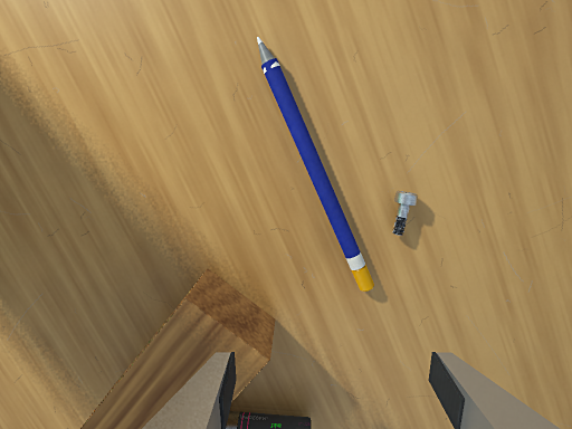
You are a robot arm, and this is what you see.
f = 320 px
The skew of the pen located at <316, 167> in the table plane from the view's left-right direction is 65°.
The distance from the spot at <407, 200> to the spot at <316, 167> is 5.0 centimetres.
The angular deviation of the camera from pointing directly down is 12°.
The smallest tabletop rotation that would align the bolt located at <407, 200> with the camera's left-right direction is 81°.
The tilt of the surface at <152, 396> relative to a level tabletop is 0°.
